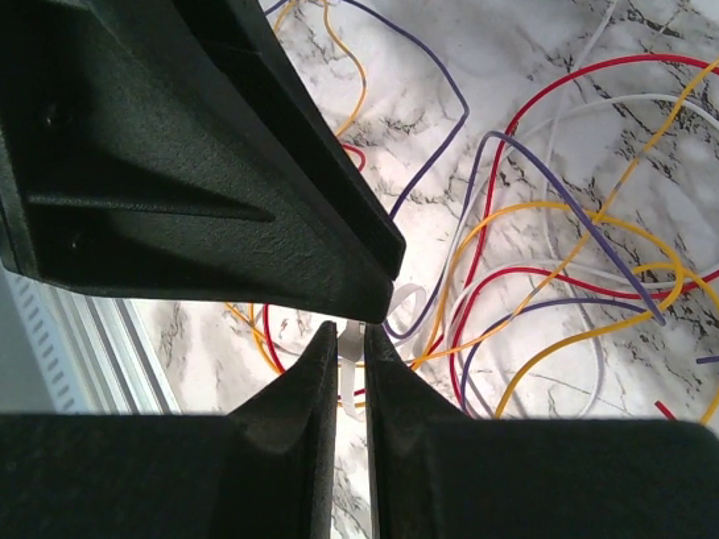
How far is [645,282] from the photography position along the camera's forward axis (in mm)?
186

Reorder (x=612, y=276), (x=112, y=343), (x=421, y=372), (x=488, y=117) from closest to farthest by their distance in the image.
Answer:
(x=612, y=276), (x=488, y=117), (x=421, y=372), (x=112, y=343)

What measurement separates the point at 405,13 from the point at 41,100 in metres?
0.176

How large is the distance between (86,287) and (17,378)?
36.9 cm

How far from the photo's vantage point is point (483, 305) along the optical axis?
21.7cm

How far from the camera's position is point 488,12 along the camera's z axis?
21.1cm

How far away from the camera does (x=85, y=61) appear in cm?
9.6

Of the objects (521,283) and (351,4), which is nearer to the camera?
(521,283)

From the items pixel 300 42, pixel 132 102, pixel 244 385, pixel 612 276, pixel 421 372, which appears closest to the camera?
pixel 132 102

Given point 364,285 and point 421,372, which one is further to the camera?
point 421,372

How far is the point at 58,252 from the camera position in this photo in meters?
0.114

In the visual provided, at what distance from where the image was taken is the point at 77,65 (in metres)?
0.096

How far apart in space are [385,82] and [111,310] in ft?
0.776

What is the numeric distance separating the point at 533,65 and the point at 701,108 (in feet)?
0.201

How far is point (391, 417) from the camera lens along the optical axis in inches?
3.13

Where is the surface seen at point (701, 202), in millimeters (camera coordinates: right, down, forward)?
(119, -23, 178)

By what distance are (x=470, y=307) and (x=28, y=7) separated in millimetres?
178

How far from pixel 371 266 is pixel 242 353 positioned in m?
0.190

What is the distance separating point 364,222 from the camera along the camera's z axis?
0.129 metres

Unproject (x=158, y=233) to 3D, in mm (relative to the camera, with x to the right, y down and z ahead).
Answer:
(-45, -8, 117)

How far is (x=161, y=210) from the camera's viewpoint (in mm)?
106

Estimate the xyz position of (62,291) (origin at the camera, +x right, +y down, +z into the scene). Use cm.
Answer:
(-21.3, 1.6, 37.0)

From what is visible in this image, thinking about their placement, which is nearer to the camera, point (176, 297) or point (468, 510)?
point (468, 510)
